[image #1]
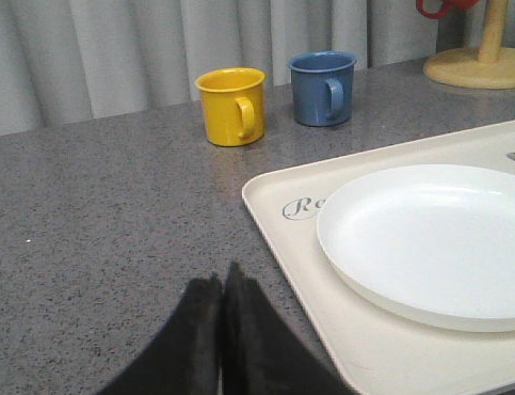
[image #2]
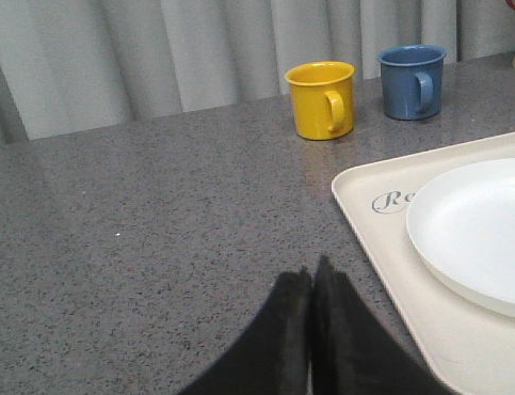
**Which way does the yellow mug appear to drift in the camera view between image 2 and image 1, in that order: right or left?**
left

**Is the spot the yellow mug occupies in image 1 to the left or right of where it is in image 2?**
left

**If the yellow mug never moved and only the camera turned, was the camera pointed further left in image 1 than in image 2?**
no

